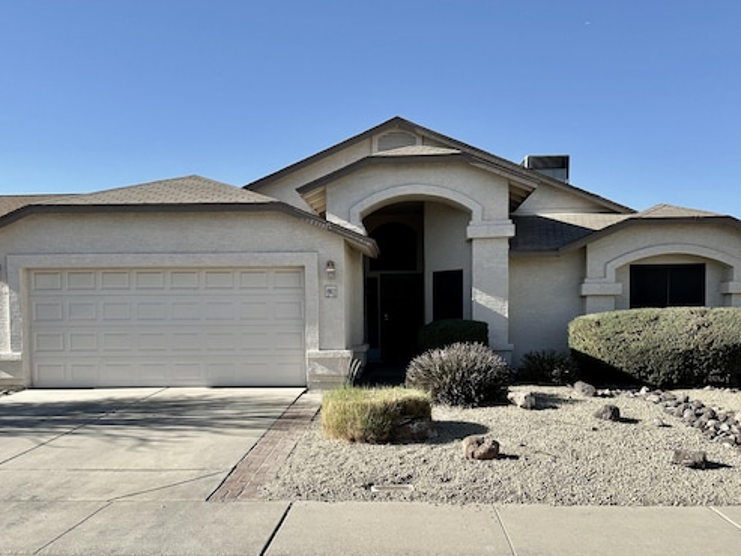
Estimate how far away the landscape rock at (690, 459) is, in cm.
677.3
